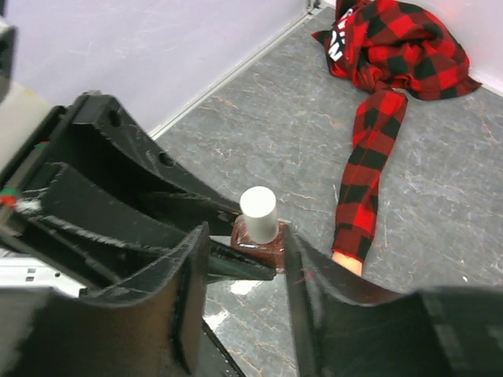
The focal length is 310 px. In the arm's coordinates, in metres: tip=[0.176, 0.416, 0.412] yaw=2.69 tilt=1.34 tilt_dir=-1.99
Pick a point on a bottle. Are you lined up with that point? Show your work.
Bottle: pixel (257, 231)
Spot straight below the gripper: (246, 232)
Offset right in the image ≈ 0.006 m
Offset up in the image ≈ -0.001 m
Image right, in the arm's axes = (cos(yaw), sin(yaw)) = (cos(2.69), sin(2.69)) = (-0.900, 0.436)
Image up, in the arm's axes = (-sin(yaw), cos(yaw)) = (-0.436, -0.900)
Move = offset right × image right + offset up × image up = 0.006 × (-0.900, 0.436) + (-0.001) × (-0.436, -0.900) = (-0.005, 0.004) m
New position = tip + move = (0.176, 0.416) + (-0.005, 0.004) = (0.171, 0.420) m
Distance to move = √((-0.005)² + 0.004²) = 0.006 m
Lined up (within 0.02 m)? 0.006 < 0.02, so yes
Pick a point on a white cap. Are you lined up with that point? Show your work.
White cap: pixel (257, 202)
Spot straight below the gripper: (246, 232)
Offset right in the image ≈ 0.009 m
Offset up in the image ≈ 0.007 m
Image right, in the arm's axes = (cos(yaw), sin(yaw)) = (cos(2.69), sin(2.69)) = (-0.900, 0.436)
Image up, in the arm's axes = (-sin(yaw), cos(yaw)) = (-0.436, -0.900)
Move = offset right × image right + offset up × image up = 0.009 × (-0.900, 0.436) + 0.007 × (-0.436, -0.900) = (-0.011, -0.002) m
New position = tip + move = (0.176, 0.416) + (-0.011, -0.002) = (0.165, 0.414) m
Distance to move = √((-0.011)² + (-0.002)²) = 0.011 m
Lined up (within 0.02 m)? 0.011 < 0.02, so yes
